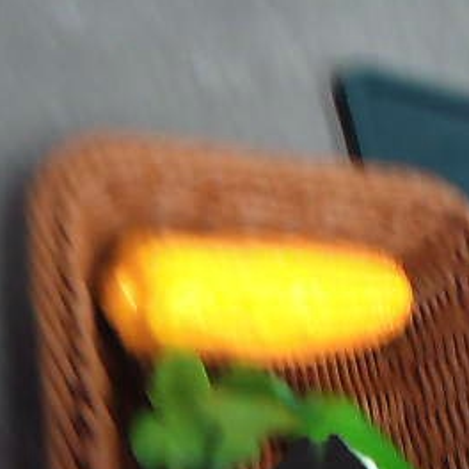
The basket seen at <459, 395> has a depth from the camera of 13 inches.
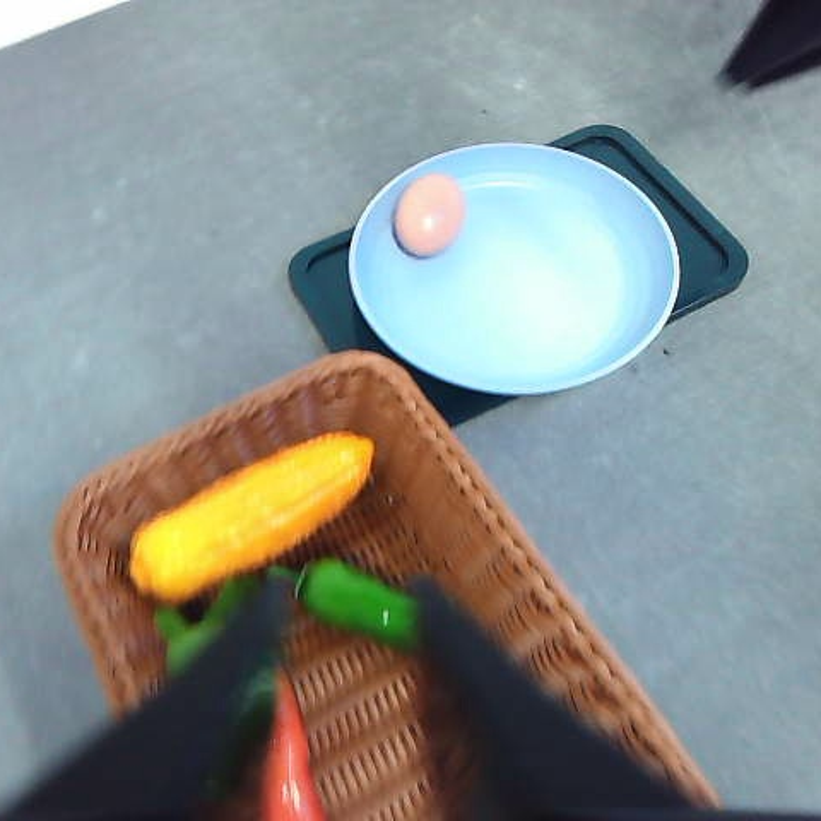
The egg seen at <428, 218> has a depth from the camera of 20 inches.
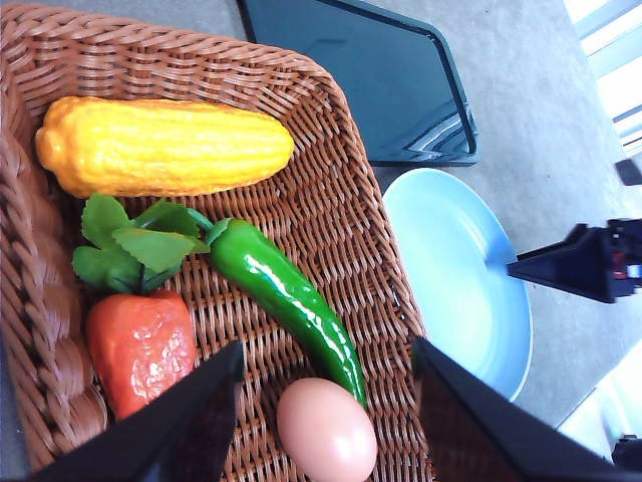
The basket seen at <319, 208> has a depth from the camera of 11 inches.
